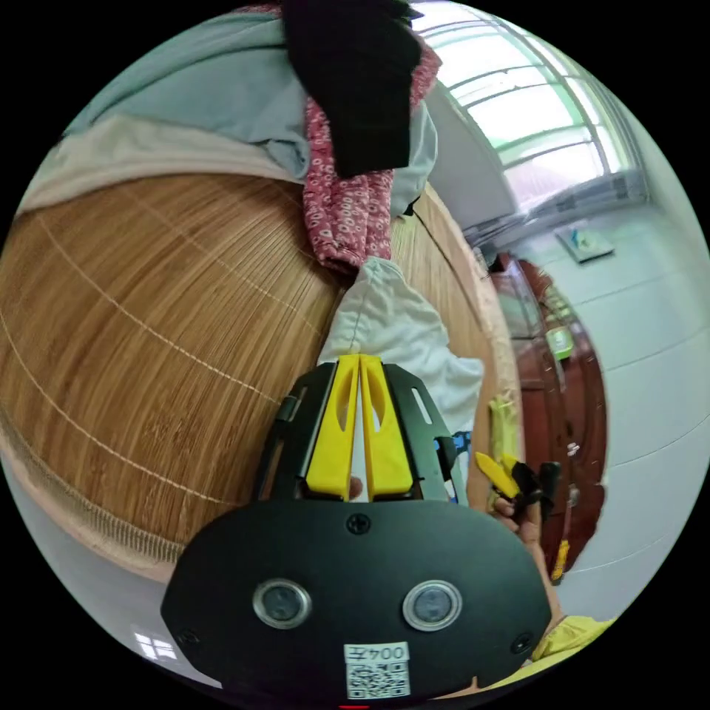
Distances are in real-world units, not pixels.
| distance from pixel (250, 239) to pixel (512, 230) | 3.100 metres |
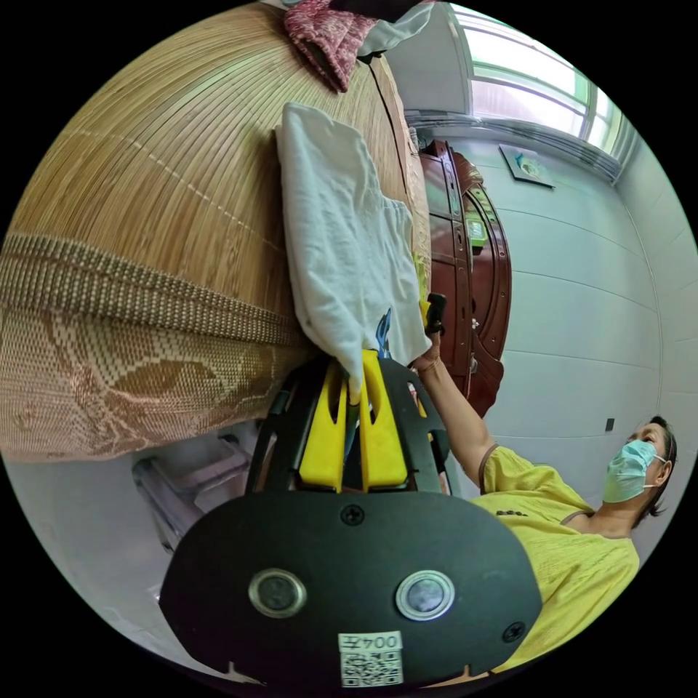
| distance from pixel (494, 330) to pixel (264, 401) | 1.722 metres |
